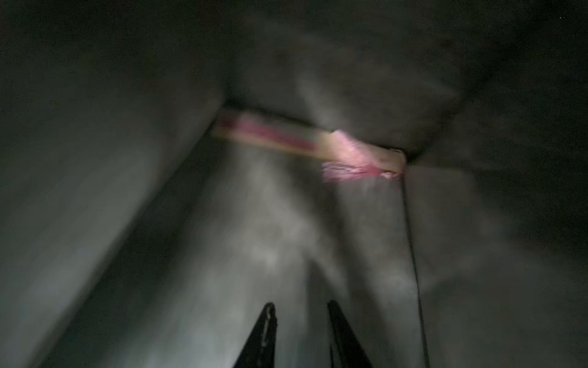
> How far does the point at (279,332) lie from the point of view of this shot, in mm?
150 millimeters
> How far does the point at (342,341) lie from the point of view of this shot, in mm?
69 millimeters
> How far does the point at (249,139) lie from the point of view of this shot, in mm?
200 millimeters
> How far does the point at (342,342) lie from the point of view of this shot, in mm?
68 millimeters
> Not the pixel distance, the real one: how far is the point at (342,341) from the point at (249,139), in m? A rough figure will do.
0.17 meters
